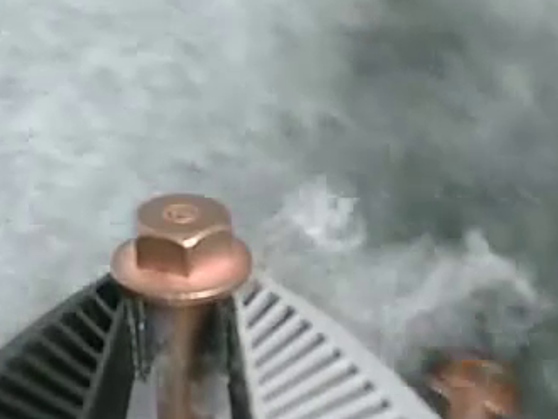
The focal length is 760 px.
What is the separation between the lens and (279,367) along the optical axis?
10.3 centimetres

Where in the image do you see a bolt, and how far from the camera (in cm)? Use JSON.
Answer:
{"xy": [181, 249], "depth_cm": 11.1}

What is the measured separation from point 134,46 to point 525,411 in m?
0.129

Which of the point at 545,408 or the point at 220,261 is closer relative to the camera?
the point at 220,261

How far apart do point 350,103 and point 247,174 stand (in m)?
0.031

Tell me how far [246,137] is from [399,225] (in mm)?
43

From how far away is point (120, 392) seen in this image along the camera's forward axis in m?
0.114

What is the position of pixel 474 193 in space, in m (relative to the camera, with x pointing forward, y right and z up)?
(0.179, 0.044, 0.004)

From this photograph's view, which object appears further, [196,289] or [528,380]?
[528,380]

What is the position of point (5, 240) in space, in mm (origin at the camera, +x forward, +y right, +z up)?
(205, -76, -9)

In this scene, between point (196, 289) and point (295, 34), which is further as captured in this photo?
point (295, 34)

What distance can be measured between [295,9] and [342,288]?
7.1cm

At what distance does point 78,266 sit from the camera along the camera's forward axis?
0.199 meters

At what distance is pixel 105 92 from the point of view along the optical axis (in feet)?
0.666

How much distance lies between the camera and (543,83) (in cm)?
17.9

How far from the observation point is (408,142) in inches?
7.23

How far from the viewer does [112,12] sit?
0.205 m

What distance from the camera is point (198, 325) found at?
0.378 ft
